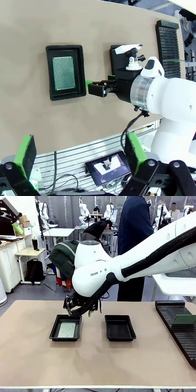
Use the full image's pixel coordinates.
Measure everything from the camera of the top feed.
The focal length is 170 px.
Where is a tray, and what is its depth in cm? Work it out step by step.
Location: (80, 70)
Edges: (63, 45), (68, 98)
Size in pixels = sqrt((68 - 63)**2 + (98 - 45)**2) = 53 px
Physical size ~ 19.1 cm
Distance from the camera = focal length * physical size / size in pixels = 170 * 19.1 / 53 = 61.3 cm
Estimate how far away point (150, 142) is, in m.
0.942
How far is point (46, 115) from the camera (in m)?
0.602
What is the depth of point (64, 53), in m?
0.619
